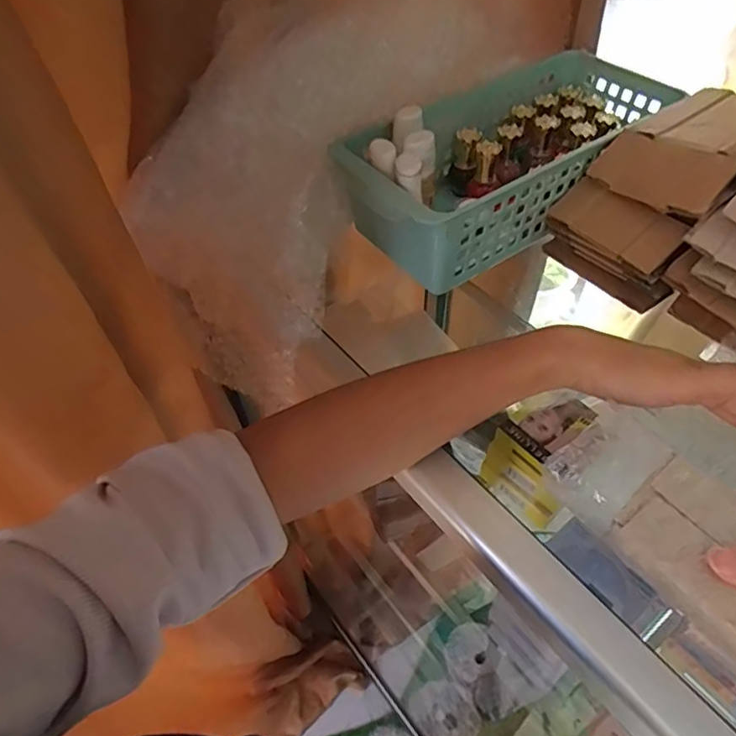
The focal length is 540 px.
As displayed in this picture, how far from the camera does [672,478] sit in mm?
270

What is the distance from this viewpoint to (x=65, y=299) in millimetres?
267

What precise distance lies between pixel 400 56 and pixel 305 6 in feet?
0.348

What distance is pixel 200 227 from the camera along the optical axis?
45.1 cm

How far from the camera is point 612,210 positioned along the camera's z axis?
42.3cm

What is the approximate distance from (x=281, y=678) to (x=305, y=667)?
50 mm

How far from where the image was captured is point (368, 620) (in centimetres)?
113.7

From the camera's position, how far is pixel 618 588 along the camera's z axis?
0.418m

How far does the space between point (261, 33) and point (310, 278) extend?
0.696ft

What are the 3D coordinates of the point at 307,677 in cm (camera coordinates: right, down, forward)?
(-12.7, 65.1, 114.2)

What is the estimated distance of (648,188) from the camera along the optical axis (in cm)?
40.2

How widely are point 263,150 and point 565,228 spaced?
0.824 feet

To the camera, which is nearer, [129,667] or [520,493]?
[129,667]

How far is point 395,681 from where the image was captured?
1.130 meters

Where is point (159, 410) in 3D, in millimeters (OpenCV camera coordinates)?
(-140, 29, 364)

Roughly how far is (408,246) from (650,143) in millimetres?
206

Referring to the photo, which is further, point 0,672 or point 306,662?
point 306,662

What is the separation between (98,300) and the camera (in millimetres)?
289

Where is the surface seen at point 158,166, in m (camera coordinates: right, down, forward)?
(-0.166, -0.160, 0.432)

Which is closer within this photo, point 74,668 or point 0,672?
point 0,672

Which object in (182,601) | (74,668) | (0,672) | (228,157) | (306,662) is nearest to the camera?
(0,672)

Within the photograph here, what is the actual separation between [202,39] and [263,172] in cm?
10.3

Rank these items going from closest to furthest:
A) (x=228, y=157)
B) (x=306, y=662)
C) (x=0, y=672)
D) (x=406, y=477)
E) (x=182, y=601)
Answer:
(x=0, y=672)
(x=182, y=601)
(x=406, y=477)
(x=228, y=157)
(x=306, y=662)
